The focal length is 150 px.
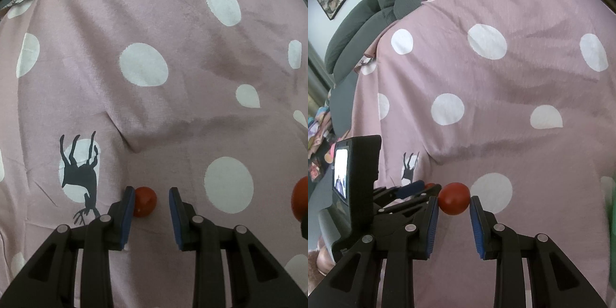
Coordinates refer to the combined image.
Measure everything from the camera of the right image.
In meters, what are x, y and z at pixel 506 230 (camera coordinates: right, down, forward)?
(0.026, 0.044, 0.074)

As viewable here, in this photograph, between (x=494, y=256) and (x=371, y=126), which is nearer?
(x=494, y=256)

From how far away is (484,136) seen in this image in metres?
0.249

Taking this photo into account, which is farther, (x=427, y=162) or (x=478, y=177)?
(x=427, y=162)

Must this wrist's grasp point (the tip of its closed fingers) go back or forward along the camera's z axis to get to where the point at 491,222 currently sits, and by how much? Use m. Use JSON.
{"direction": "back", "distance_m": 0.043}

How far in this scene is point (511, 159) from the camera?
230 mm

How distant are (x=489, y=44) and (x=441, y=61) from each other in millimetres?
101

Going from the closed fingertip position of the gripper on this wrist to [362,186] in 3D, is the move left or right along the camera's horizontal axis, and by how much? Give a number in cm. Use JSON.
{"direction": "left", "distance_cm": 7.1}

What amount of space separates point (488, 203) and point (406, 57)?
334 millimetres

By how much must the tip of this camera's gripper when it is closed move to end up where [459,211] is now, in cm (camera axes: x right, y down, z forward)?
(0.4, 0.3, -1.4)

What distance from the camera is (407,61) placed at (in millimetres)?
261

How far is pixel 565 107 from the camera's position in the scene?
21.8 centimetres

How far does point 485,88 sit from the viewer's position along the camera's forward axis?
25.6 cm

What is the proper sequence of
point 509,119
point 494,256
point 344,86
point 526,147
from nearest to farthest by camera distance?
point 494,256, point 526,147, point 509,119, point 344,86

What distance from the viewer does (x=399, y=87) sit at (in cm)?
28.0

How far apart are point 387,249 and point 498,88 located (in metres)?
0.278

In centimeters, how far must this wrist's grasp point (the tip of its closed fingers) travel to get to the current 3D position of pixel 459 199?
1.8

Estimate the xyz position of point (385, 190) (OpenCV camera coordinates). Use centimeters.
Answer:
(-11.8, 5.4, 19.9)

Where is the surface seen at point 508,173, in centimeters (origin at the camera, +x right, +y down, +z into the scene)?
(7.3, 2.9, 22.2)

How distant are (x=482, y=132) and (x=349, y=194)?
0.722 feet

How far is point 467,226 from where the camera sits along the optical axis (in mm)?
191

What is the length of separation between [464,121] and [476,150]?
0.208ft

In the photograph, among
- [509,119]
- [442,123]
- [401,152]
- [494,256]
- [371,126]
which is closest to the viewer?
[494,256]

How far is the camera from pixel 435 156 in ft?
0.894

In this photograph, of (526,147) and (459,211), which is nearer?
(459,211)

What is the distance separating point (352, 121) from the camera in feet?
1.167

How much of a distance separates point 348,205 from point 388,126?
272 millimetres
